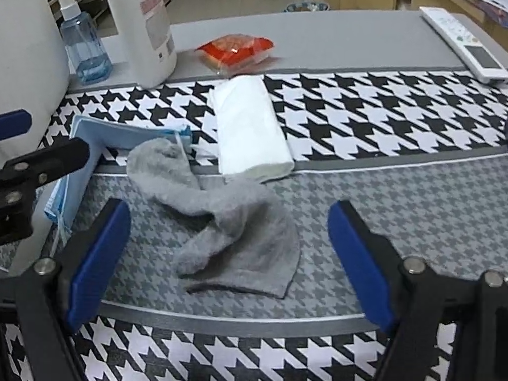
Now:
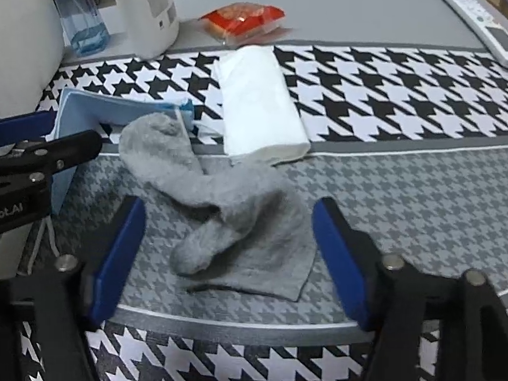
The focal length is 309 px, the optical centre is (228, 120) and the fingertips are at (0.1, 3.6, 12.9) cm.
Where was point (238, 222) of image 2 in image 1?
[230, 227]
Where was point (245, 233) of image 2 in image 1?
[236, 237]
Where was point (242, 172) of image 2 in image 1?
[234, 187]
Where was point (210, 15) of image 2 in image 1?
[205, 47]
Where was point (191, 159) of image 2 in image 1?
[189, 178]
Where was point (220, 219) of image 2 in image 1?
[214, 225]
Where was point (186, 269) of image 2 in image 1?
[186, 270]
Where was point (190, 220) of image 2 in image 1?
[190, 230]
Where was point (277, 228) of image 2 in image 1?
[264, 234]
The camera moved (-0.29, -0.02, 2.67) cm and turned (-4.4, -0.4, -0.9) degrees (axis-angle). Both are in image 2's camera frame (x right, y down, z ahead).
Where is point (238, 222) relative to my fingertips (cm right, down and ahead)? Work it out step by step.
Match in image 1: (230, 227)
Lens distortion: small
Without the rotation = (230, 227) rotated by (4.4, 0.4, 0.9) degrees = (231, 201)
Parallax in y = 201 - 222 = -21 px
Pixels from centre = 201 - 120 = 81 px
Depth = (focal length · move down - pixels from centre · move ahead) / parallax = (309 · (-0.02) - 81 · 2.67) / (-21) = (-6.18 - 216.27) / (-21) = -222.45 / (-21) = 10.6 cm
Right of the camera = (x - centre x) · depth / focal length = (238 - 228) · 10.6 / 309 = 0.3 cm
Down from the camera = (y - centre y) · depth / focal length = (222 - 120) · 10.6 / 309 = 3.5 cm
From the fingertips = (right, down, depth) - fingertips = (0.3, 3.5, 10.6) - (0.1, 3.6, 12.9) = (0.2, -0.1, -2.3) cm
Between the fingers? yes
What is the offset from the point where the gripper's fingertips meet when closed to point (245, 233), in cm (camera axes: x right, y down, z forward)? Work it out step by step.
Match in image 1: (236, 237)
Lens distortion: small
Without the rotation = (236, 237) rotated by (4.4, 0.4, 0.9) degrees = (236, 211)
Parallax in y = 211 - 233 = -22 px
Pixels from centre = 211 - 120 = 91 px
Depth = (focal length · move down - pixels from centre · move ahead) / parallax = (309 · (-0.02) - 91 · 2.67) / (-22) = (-6.18 - 242.97) / (-22) = -249.15 / (-22) = 11.3 cm
Right of the camera ≈ 0.6 cm
Down from the camera ≈ 4.3 cm
From the fingertips = (right, down, depth) - fingertips = (0.6, 4.3, 11.3) - (0.1, 3.6, 12.9) = (0.5, 0.7, -1.6) cm
Between the fingers? yes
